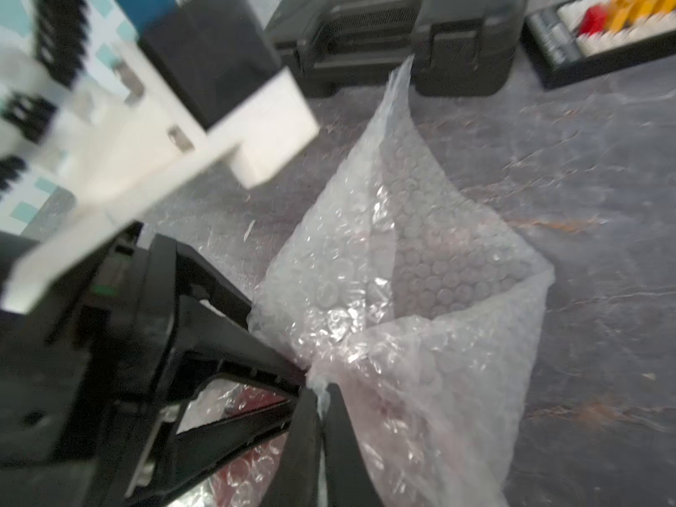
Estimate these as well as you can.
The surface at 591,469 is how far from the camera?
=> Roughly 0.150 metres.
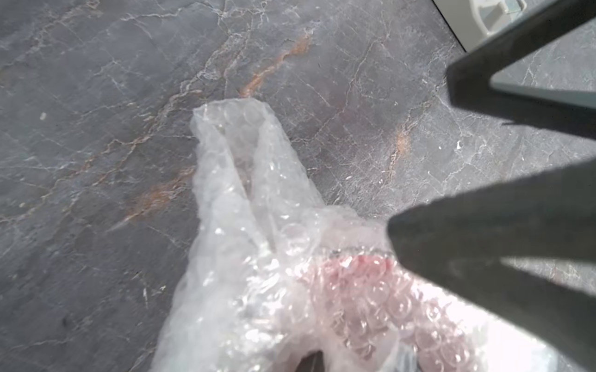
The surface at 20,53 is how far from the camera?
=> Roughly 0.185 metres.
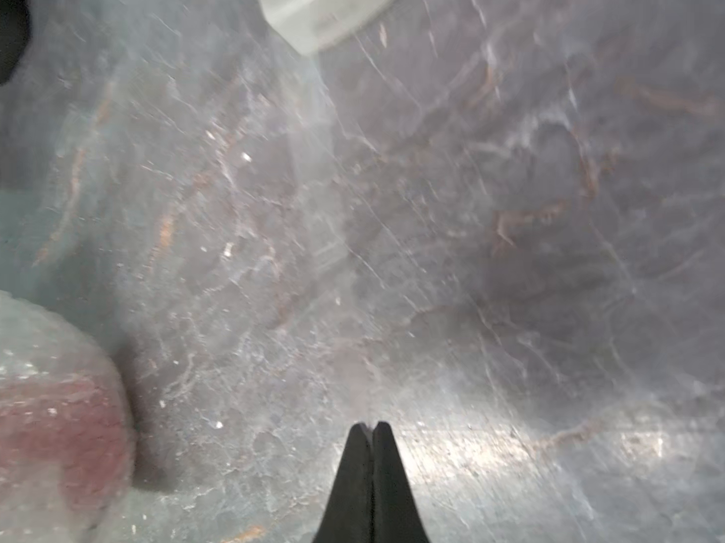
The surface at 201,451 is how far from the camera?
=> Roughly 0.211 metres.
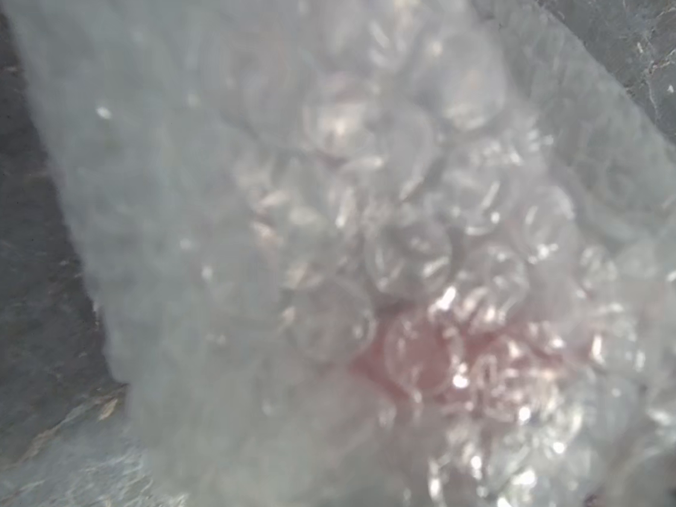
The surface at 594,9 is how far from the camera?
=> Roughly 0.164 metres.
